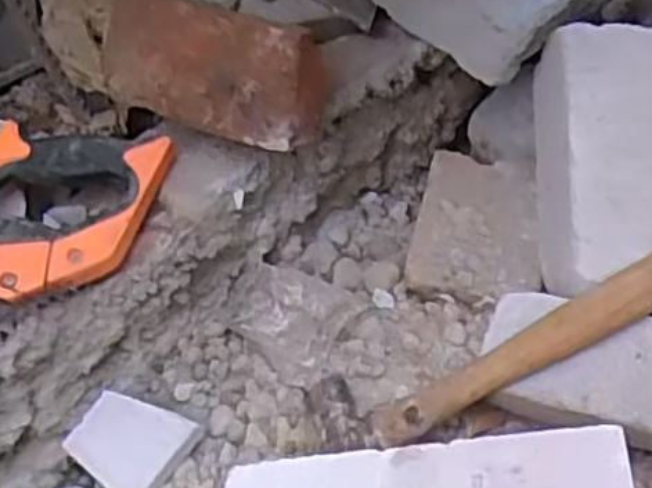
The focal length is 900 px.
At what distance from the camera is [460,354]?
62.8cm

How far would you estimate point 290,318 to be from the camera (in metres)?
0.667

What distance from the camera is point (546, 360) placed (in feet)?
1.831

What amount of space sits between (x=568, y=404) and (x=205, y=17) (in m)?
0.337

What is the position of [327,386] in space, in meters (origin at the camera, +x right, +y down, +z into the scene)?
(0.001, 0.096, 0.608)

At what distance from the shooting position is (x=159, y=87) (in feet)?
2.040

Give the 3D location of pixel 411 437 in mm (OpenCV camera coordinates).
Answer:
(55, 124, 573)

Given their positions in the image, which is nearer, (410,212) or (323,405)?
(323,405)

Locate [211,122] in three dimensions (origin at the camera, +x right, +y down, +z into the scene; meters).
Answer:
(-0.075, -0.081, 0.613)

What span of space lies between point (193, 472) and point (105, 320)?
12.0 centimetres

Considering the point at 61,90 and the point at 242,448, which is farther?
the point at 61,90

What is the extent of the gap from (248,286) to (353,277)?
80mm

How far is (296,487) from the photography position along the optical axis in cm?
45.3

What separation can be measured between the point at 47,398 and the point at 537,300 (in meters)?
0.337

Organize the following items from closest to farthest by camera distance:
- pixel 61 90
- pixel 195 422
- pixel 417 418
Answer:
1. pixel 417 418
2. pixel 195 422
3. pixel 61 90

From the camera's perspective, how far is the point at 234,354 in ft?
2.214

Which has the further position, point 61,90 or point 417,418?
point 61,90

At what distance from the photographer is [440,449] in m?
0.445

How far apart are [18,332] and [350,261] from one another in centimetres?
24.2

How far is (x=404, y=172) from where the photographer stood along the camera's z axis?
0.762 metres

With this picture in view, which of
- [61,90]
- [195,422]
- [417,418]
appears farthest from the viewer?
[61,90]

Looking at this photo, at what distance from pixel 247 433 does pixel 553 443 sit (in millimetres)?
264

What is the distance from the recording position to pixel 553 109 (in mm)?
631
